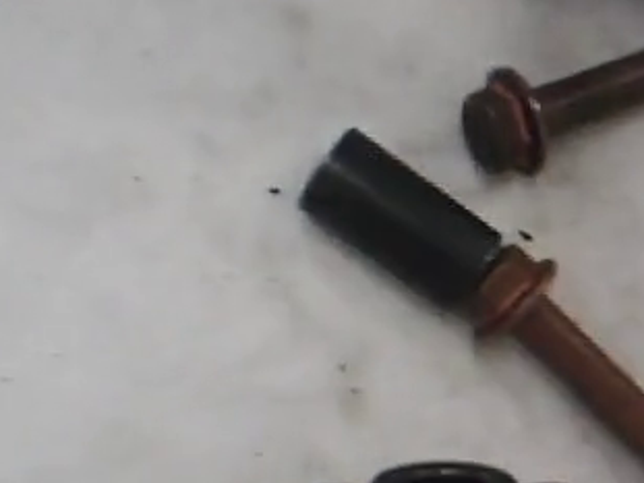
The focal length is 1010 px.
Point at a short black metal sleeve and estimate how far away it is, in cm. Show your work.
Position in the image: (365, 195)
Endpoints: (321, 163), (481, 280)
Size in pixels = √((481 − 321)² + (280 − 163)²) = 198 px
Real size ≈ 3.5 cm
Depth = focal length × real size / size in pixels = 1010 × 3.5 / 198 = 17.9 cm
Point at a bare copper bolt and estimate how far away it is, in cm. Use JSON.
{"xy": [512, 119], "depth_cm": 18.4}
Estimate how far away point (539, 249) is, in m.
0.197
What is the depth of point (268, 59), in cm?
19.1
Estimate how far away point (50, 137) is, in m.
0.182
